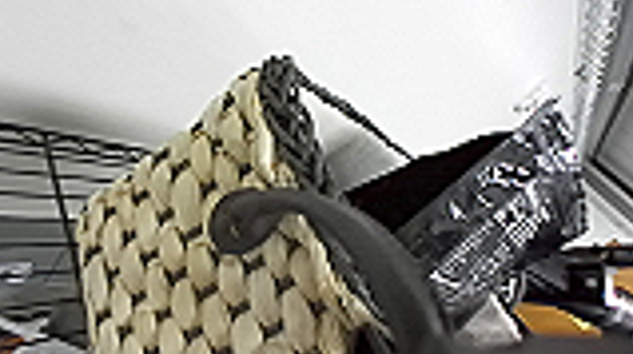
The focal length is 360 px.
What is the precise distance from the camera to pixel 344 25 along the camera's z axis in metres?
0.62

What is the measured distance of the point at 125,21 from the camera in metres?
0.43

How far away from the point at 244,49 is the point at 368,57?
266 mm

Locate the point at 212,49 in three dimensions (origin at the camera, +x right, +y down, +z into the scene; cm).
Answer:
(-14.9, -18.4, 51.8)

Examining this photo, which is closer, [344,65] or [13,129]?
[13,129]

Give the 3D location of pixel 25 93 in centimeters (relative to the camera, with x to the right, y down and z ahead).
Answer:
(-34.3, -9.9, 42.1)

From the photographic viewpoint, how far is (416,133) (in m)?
1.06

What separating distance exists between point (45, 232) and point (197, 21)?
0.40m

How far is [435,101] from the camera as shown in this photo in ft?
3.20

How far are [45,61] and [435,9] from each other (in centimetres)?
65.3

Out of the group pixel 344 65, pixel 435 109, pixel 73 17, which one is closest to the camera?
pixel 73 17

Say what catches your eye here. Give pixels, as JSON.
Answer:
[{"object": "dark foil packet", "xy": [507, 216]}]

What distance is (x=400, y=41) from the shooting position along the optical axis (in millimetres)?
722

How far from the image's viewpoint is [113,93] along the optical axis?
482mm

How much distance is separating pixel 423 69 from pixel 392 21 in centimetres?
20.3

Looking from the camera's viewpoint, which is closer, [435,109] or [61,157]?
[61,157]

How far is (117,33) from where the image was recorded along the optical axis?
0.43m

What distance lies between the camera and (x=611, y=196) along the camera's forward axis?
313.8 cm
